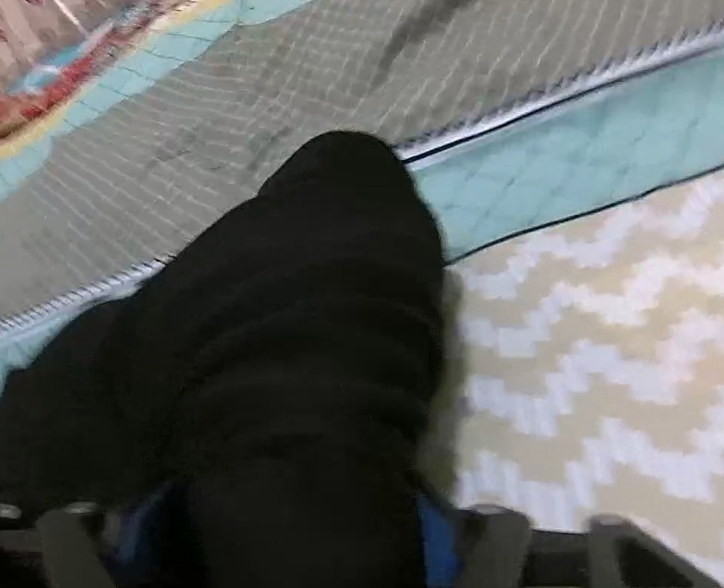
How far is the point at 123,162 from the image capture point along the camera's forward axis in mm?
434

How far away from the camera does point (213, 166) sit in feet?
1.237

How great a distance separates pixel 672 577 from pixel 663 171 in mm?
220

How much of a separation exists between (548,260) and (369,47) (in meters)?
0.199

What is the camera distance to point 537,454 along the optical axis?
18.0 centimetres

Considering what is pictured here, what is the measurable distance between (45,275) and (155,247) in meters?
0.131

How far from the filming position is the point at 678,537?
134 mm

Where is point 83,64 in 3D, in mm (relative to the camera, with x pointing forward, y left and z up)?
(824, 457, 406)

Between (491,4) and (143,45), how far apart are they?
15.01 inches

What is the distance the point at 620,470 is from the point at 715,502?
34 mm

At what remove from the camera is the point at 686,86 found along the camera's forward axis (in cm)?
24.2

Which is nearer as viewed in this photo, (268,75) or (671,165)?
(671,165)

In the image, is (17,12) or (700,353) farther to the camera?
(17,12)

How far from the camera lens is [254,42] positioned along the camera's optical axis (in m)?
0.421

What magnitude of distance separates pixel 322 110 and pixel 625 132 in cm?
18.7

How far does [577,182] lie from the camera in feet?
0.842

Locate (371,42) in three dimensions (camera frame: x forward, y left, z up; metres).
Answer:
(0.351, -0.010, 0.168)

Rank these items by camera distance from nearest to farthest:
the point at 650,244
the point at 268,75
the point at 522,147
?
the point at 650,244 → the point at 522,147 → the point at 268,75

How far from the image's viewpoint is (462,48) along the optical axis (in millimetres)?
314

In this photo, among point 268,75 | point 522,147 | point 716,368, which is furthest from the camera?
point 268,75

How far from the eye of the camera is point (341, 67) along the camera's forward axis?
0.356 meters

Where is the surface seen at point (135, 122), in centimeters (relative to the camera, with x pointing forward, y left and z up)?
(45.6, 19.5, 15.6)
